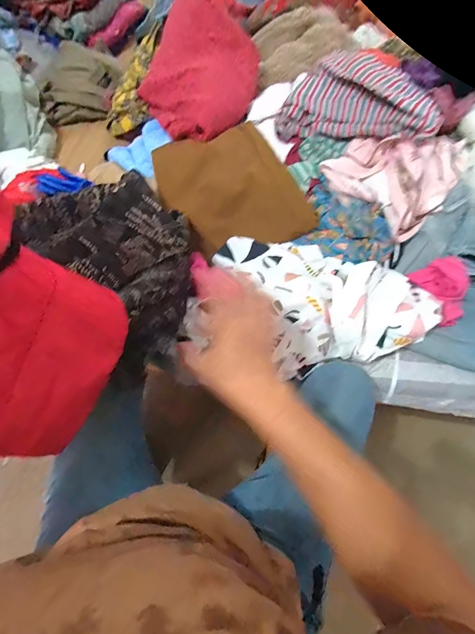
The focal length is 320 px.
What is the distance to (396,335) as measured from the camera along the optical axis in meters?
0.582

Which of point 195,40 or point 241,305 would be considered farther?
point 195,40

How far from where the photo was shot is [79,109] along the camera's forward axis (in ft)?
2.911

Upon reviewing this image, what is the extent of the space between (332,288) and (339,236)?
0.318 ft

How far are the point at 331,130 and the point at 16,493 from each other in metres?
1.172

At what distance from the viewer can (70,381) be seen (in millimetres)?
350

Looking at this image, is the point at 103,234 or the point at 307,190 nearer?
the point at 103,234

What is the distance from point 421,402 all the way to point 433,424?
0.361 meters

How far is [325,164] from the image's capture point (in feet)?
2.017

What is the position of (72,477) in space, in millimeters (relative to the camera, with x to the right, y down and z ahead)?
(-238, 232, 463)

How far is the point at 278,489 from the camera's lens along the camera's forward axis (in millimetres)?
477

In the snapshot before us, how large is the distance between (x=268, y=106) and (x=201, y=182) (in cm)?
28.5

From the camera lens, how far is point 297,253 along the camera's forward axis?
0.582m

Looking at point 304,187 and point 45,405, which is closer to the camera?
point 45,405

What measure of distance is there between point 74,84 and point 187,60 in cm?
42.0

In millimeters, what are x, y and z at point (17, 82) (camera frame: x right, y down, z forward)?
(-547, -582, 797)

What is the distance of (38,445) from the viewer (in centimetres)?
34.6

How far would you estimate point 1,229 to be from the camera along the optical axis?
0.199 metres

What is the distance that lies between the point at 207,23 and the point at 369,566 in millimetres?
958

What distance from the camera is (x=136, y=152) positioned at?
2.531ft

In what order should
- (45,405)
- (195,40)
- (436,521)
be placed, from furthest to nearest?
1. (436,521)
2. (195,40)
3. (45,405)

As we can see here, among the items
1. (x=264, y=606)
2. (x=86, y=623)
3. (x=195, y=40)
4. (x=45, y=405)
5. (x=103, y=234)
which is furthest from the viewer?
(x=195, y=40)

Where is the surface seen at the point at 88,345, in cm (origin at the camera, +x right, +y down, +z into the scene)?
(-16.7, 3.2, 35.8)
